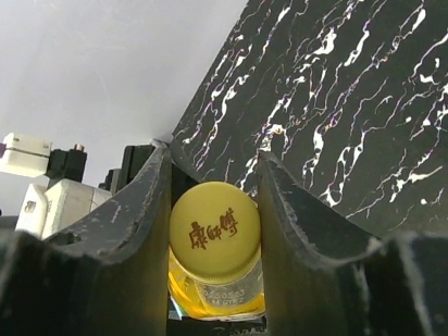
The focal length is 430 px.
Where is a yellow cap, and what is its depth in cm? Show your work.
Position in the image: (214, 219)
Endpoints: (215, 182), (215, 283)
Size in the image = 283 - 182 = 101 px
Real size: about 3.1 cm
Distance = focal length * real size / size in the image = 430 * 3.1 / 101 = 13.2 cm
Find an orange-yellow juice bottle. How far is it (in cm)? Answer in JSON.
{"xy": [214, 276], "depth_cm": 13.0}
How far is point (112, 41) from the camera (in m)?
0.757
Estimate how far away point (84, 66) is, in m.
0.757
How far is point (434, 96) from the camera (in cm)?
44.9
